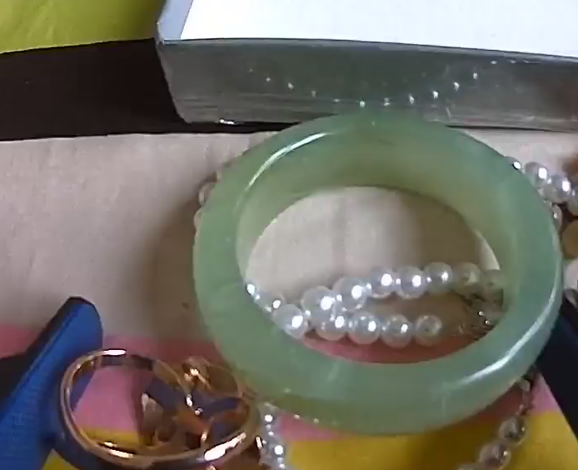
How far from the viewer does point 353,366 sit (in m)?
0.084

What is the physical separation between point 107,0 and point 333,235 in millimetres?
137

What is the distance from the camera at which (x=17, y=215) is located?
136 millimetres

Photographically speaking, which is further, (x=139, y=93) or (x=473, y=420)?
(x=139, y=93)

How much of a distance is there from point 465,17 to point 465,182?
0.266 feet

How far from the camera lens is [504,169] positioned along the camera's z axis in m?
0.113

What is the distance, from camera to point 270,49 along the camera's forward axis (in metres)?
0.126

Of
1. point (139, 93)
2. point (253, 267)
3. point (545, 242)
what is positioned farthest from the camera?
point (139, 93)

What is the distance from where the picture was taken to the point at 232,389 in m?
0.108

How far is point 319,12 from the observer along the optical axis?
0.165 m

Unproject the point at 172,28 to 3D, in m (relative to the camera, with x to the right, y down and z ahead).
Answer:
(-0.033, -0.056, 0.131)

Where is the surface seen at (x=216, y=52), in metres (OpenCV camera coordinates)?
(-0.019, -0.047, 0.126)

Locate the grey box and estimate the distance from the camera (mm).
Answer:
(501, 91), 135 mm

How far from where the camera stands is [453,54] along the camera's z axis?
0.409 feet

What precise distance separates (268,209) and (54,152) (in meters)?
0.075

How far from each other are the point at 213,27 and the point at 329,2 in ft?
0.140

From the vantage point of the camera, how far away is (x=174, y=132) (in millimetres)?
147

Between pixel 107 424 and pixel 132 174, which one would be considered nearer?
pixel 107 424
